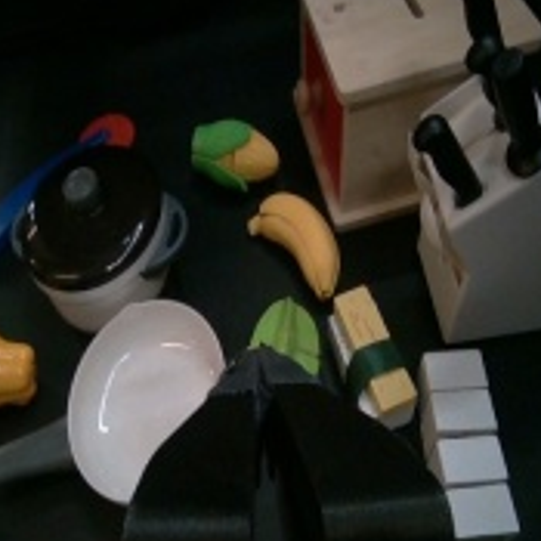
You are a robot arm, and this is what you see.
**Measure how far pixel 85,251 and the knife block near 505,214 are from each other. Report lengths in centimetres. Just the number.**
27.8

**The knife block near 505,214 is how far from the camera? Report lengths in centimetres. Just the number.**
28.7

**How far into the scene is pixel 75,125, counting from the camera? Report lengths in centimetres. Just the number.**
52.7

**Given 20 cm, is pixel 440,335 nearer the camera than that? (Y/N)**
N.

